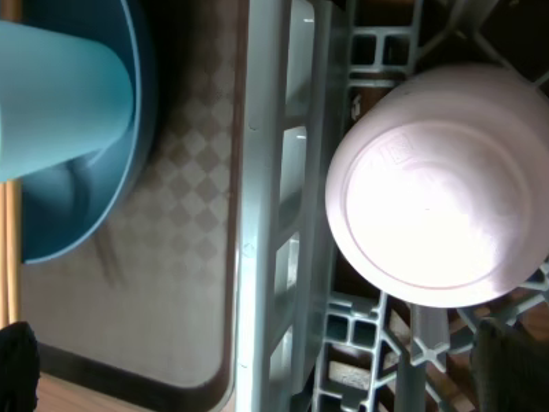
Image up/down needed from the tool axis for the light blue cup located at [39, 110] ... up
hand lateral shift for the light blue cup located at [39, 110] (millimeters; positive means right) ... -87
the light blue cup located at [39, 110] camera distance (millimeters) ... 186
